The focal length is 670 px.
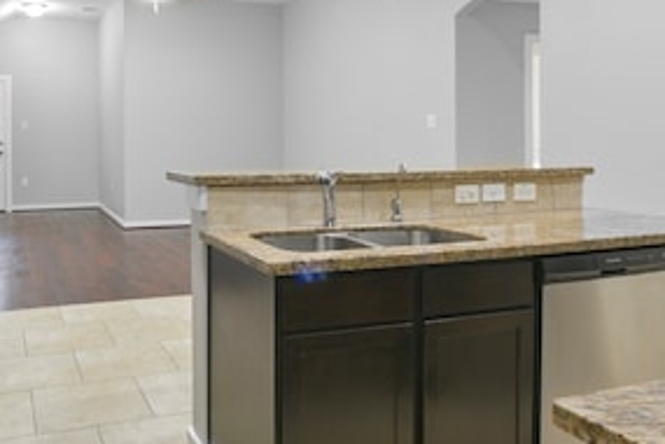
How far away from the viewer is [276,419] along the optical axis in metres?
1.98

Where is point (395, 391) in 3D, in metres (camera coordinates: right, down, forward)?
(0.17, 0.49, 2.14)

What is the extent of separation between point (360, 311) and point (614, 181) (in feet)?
9.85

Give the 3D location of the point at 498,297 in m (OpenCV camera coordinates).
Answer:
(0.50, 0.22, 2.27)

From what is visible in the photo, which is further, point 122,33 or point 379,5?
point 122,33

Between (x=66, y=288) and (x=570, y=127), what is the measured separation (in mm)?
3872

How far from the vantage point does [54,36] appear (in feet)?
30.8

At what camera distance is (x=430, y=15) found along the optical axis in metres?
5.90

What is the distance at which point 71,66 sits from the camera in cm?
960

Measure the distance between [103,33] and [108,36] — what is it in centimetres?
50

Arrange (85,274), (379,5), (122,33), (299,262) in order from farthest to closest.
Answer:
(122,33) → (379,5) → (85,274) → (299,262)

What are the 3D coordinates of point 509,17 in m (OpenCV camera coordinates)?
(1.49, -1.77, 5.85)

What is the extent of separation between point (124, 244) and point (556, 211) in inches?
197

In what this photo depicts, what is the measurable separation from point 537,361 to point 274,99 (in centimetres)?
697

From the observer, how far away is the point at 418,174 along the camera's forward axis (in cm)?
277

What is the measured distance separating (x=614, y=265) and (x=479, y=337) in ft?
1.94

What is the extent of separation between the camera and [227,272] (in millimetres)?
2275

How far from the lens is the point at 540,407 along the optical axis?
243 cm

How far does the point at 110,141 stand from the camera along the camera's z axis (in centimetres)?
883

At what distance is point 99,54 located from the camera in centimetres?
969

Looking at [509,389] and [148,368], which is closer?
[509,389]

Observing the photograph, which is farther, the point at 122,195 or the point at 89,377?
the point at 122,195

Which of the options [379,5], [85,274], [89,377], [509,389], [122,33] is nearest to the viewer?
[509,389]
